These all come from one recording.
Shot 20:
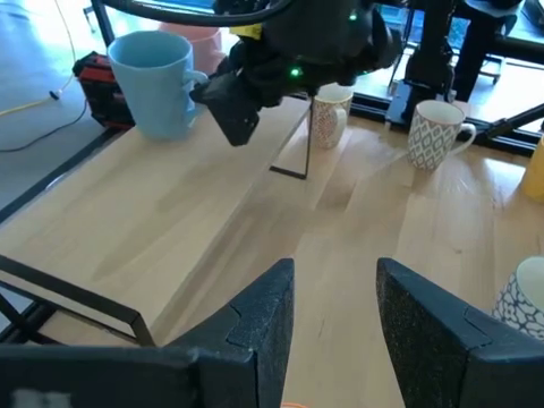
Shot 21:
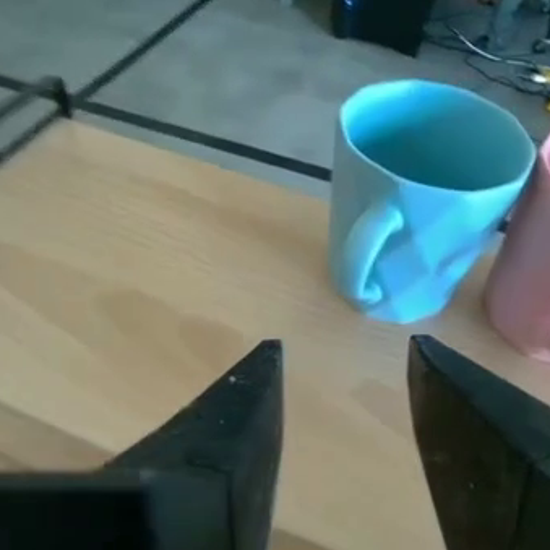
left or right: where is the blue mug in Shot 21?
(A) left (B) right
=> B
